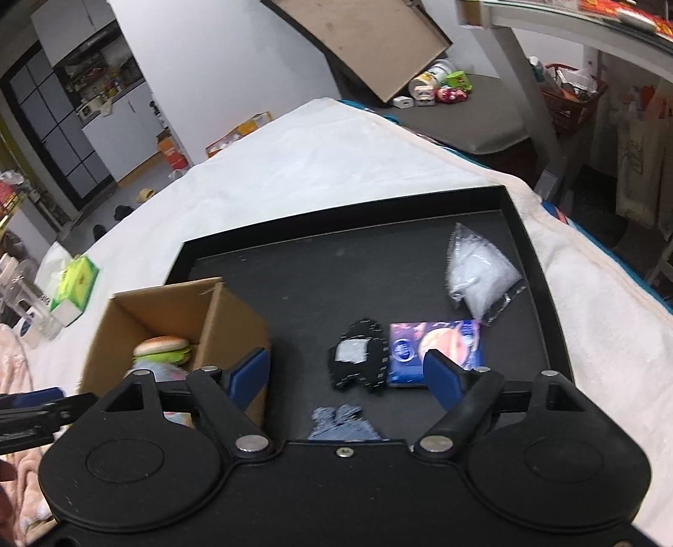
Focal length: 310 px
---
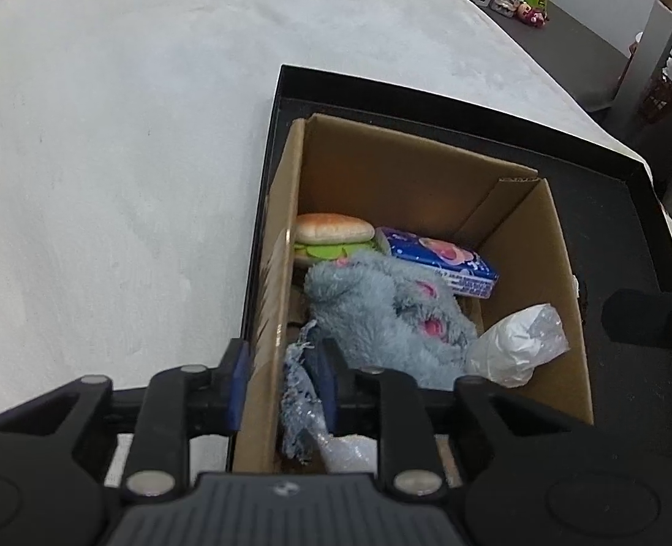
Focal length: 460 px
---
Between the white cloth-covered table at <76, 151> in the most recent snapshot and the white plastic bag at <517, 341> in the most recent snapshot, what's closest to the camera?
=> white plastic bag
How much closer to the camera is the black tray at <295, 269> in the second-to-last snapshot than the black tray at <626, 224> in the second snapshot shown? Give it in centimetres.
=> 6.9
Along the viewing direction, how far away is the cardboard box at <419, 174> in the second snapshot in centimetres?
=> 25.9
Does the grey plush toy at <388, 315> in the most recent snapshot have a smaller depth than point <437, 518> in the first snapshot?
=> no
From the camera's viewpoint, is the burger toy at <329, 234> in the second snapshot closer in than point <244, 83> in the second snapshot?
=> yes
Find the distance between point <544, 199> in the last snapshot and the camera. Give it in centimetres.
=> 25.0
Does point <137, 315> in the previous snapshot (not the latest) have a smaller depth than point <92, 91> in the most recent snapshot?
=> yes
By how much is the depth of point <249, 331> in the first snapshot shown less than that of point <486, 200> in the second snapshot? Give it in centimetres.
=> 3.7
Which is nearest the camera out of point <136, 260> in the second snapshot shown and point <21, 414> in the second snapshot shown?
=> point <21, 414> in the second snapshot shown
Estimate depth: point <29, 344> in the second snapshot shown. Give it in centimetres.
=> 22.9
